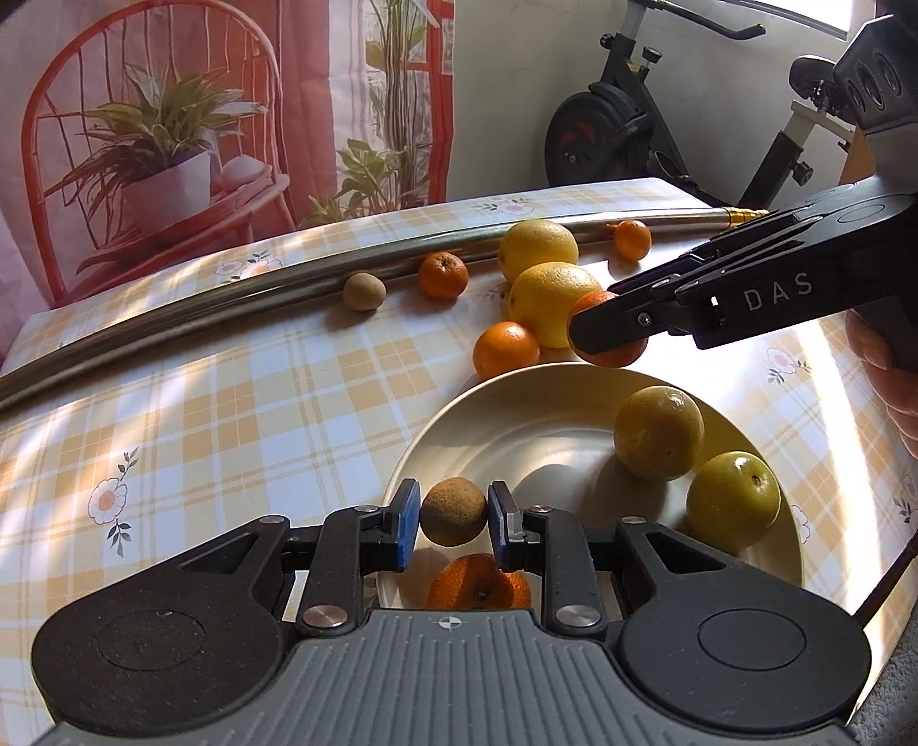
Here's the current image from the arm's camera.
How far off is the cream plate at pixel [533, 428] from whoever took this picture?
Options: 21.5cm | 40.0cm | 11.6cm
21.5cm
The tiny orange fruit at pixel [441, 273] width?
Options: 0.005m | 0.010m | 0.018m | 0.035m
0.035m
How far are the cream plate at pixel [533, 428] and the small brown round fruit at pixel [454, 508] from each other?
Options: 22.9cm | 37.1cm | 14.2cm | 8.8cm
8.8cm
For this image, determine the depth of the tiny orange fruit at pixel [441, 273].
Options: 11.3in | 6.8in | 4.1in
11.3in
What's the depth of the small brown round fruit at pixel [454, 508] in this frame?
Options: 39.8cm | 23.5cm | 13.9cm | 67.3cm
13.9cm
